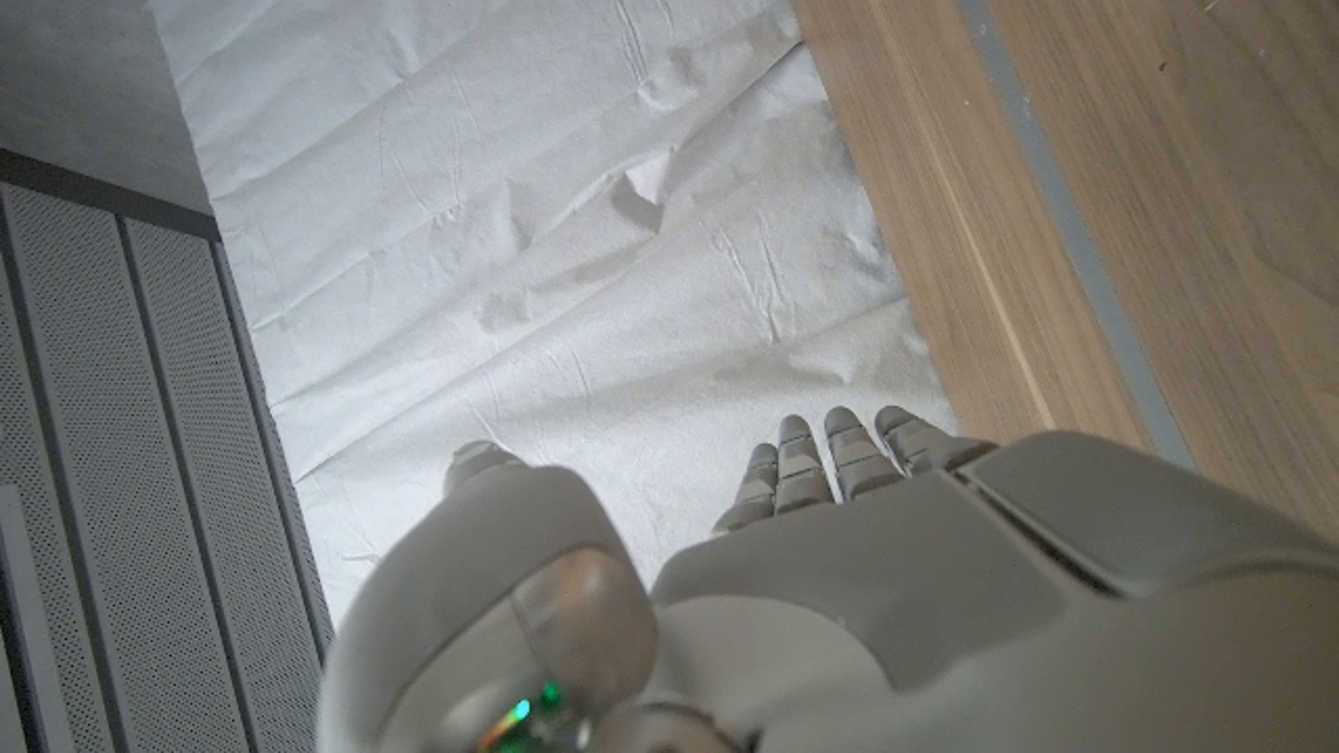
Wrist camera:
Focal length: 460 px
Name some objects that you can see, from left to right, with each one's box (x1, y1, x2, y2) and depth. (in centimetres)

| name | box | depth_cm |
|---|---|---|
| gray perforated metal panel | [126, 222, 320, 751] | 119.6 |
| white crumpled sheet | [151, 0, 954, 621] | 57.9 |
| gray perforated metal panel | [211, 245, 335, 663] | 132.5 |

